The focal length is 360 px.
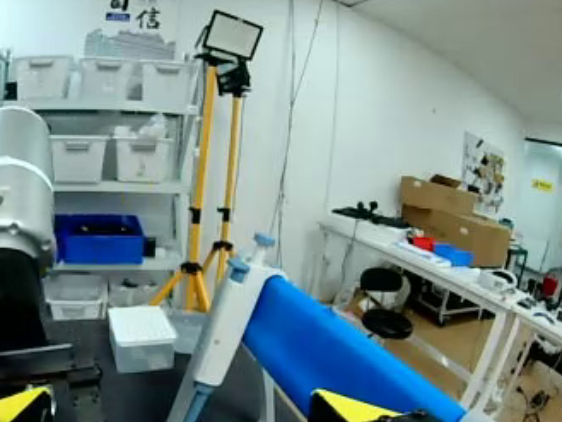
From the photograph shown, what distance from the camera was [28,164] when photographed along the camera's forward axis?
10.28 inches

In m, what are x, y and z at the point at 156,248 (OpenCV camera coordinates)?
(-0.694, 0.205, 1.922)

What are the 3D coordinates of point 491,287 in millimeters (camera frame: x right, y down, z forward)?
(1028, 303, 1486)

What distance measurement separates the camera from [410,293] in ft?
10.37

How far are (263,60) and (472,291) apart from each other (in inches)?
80.04

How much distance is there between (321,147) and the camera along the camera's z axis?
2901mm

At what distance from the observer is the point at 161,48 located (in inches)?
84.93

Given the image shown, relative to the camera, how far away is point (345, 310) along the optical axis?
7.776 feet

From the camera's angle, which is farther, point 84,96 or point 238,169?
point 238,169

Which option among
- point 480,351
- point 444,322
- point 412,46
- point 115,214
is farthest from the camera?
point 412,46

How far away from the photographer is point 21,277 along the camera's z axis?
16.1 cm

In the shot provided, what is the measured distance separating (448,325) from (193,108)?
108.00 inches

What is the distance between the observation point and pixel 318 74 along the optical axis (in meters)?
2.79

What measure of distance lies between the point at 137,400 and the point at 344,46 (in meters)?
3.08

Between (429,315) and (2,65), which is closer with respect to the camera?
(2,65)

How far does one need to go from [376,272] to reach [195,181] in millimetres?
1180

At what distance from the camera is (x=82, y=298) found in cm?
178.4

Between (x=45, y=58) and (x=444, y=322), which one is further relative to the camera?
(x=444, y=322)

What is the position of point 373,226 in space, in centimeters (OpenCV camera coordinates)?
(59.5, 8.2, 226.5)

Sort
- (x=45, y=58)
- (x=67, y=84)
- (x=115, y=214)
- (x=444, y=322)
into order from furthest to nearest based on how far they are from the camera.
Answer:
(x=444, y=322)
(x=115, y=214)
(x=67, y=84)
(x=45, y=58)

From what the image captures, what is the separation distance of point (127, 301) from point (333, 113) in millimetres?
2144

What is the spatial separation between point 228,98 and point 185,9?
2.372 ft

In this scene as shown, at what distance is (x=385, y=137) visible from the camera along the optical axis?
3223 mm
